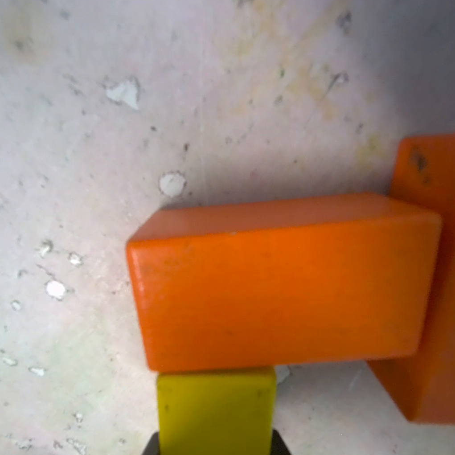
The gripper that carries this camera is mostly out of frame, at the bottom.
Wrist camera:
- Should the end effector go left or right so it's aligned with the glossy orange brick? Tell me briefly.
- Right, no doubt.
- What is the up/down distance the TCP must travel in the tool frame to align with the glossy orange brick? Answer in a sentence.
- Nudge it 59 mm up.
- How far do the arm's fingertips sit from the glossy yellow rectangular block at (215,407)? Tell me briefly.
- 30 mm in a straight line.
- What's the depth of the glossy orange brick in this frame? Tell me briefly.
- Approximately 60 mm.
